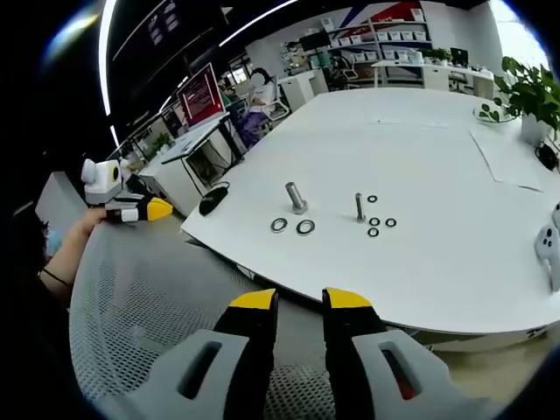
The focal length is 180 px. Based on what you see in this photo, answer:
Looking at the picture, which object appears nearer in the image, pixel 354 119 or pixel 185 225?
pixel 185 225

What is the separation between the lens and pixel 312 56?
117.23 inches

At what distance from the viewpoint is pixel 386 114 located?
57.3 cm

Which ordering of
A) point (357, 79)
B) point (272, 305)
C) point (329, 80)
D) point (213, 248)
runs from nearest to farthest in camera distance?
point (272, 305) → point (213, 248) → point (329, 80) → point (357, 79)

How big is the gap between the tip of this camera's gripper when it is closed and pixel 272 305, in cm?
4.8

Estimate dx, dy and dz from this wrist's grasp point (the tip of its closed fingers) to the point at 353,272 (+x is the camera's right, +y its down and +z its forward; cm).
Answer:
(7.7, 3.9, 12.4)

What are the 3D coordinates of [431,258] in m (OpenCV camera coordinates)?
(0.206, 0.075, 0.211)

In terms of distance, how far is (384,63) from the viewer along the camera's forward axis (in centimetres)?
203.6

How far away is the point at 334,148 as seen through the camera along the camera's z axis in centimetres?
50.8

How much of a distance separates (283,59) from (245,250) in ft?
17.756

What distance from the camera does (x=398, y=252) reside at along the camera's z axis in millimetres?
243

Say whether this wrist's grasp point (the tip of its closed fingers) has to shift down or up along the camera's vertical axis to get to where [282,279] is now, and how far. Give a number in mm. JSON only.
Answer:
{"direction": "down", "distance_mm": 61}

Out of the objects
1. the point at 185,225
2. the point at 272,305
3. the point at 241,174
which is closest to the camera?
the point at 272,305

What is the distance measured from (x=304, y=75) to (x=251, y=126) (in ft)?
6.663

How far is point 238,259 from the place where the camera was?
349 millimetres

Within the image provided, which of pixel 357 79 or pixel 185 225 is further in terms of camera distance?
pixel 357 79

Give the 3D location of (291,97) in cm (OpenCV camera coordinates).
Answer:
(-2.7, -225.2, 327.5)

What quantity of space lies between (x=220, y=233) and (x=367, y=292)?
0.353 meters

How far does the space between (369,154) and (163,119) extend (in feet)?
17.800

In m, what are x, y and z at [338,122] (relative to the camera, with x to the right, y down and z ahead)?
(0.171, -0.325, 0.635)

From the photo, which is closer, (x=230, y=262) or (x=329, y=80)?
(x=230, y=262)

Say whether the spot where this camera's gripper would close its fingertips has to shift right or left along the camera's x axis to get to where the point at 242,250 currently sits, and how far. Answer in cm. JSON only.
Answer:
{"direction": "left", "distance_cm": 11.4}

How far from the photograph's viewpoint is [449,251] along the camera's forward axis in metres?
0.203

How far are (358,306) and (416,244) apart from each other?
0.732 ft

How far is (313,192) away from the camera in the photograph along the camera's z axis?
0.404m

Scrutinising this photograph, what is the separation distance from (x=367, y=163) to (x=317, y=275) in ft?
0.956

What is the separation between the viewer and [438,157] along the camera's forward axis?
0.336 meters
